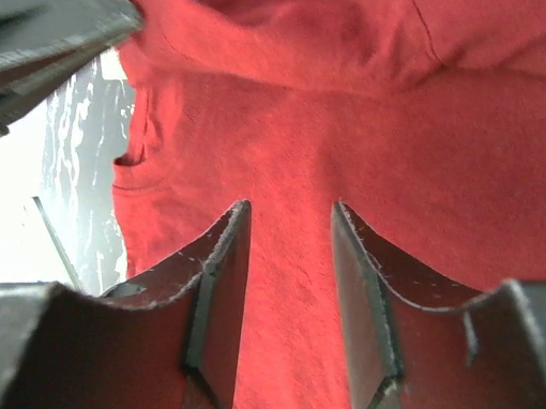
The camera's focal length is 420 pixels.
Tell me the along-axis distance from the gripper's tips to the maroon t-shirt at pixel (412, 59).
3.7 centimetres or so.
Identify whether the maroon t-shirt is left or right of the gripper in the image.
The maroon t-shirt? right.
